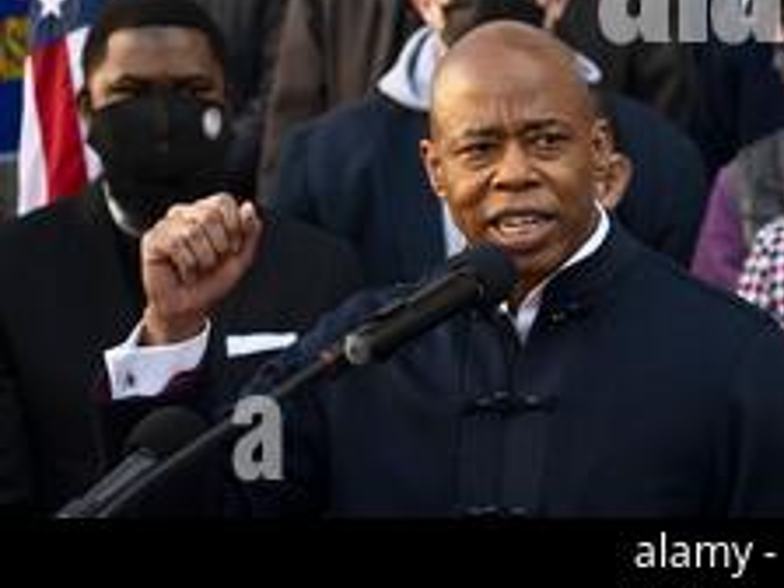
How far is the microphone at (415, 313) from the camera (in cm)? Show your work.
Edge pixels: (337, 349), (514, 266)
Physical size parallel to the image plane ≈ 31.4 cm
Apparent size = √((514 - 337)² + (349 - 266)²) = 195 px
Focal length ≈ 4740 px
Distance = focal length · physical size / apparent size = 4740 · 31.4 / 195 = 763.3 cm
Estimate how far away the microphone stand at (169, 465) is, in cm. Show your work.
Edge pixels: (73, 516), (336, 345)
Physical size parallel to the image plane ≈ 48.3 cm
Apparent size = √((336 - 73)² + (516 - 345)²) = 314 px
Distance = focal length · physical size / apparent size = 4740 · 48.3 / 314 = 729.1 cm
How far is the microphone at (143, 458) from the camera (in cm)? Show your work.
Edge pixels: (68, 519), (194, 412)
Physical size parallel to the image plane ≈ 25.6 cm
Apparent size = √((194 - 68)² + (519 - 412)²) = 165 px
Distance = focal length · physical size / apparent size = 4740 · 25.6 / 165 = 735.4 cm
